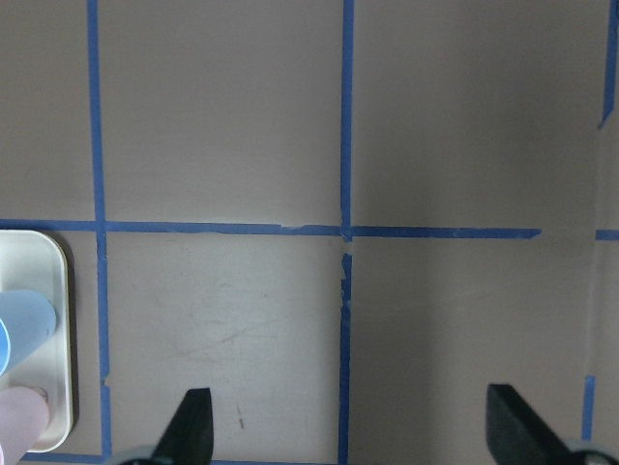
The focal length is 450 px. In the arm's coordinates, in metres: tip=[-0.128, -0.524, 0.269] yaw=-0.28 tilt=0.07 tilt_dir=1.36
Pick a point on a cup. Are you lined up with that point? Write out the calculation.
Cup: pixel (26, 314)
Going straight down, the gripper lands at: (328, 279)
Gap right in the image ≈ -0.271 m
Gap up in the image ≈ -0.020 m
Image right, in the arm's axes = (cos(yaw), sin(yaw)) = (cos(-0.28), sin(-0.28)) = (0.961, -0.276)
Image up, in the arm's axes = (-sin(yaw), cos(yaw)) = (0.276, 0.961)
Move = gap right × image right + gap up × image up = -0.271 × (0.961, -0.276) + (-0.020) × (0.276, 0.961) = (-0.266, 0.056) m
New position = tip + move = (-0.128, -0.524) + (-0.266, 0.056) = (-0.394, -0.468) m
Distance to move = √((-0.266)² + 0.056²) = 0.272 m
Lined up (within 0.02 m)? 0.272 ≥ 0.02, so no
